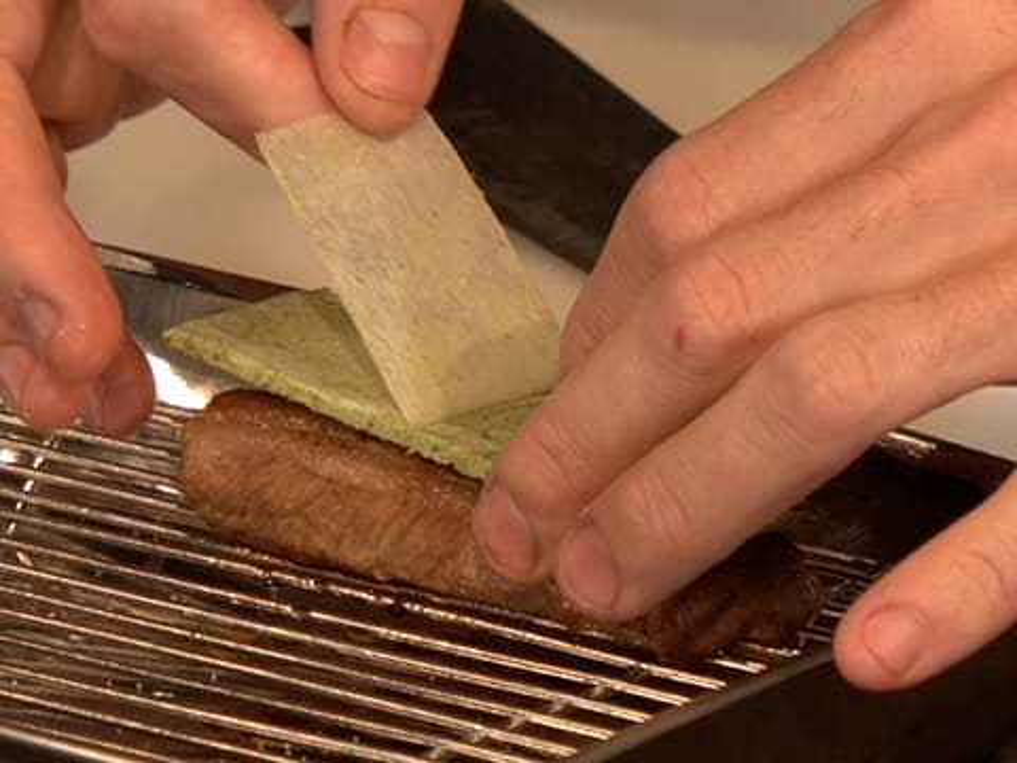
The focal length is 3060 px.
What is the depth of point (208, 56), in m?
0.536
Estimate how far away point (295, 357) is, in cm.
56.7
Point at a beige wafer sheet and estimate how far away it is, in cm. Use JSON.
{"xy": [418, 265], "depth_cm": 53.5}
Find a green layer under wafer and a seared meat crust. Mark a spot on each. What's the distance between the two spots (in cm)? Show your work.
Green layer under wafer: at (340, 376), depth: about 56.2 cm
Seared meat crust: at (429, 524), depth: about 54.7 cm
Gap across the image: about 3.1 cm
Depth gap = 56.2 - 54.7 = 1.5 cm
Total distance = sqrt(gap across the image^2 + depth gap^2) = sqrt(3.1^2 + 1.5^2) = 3.4 cm
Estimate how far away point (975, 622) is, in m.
0.441
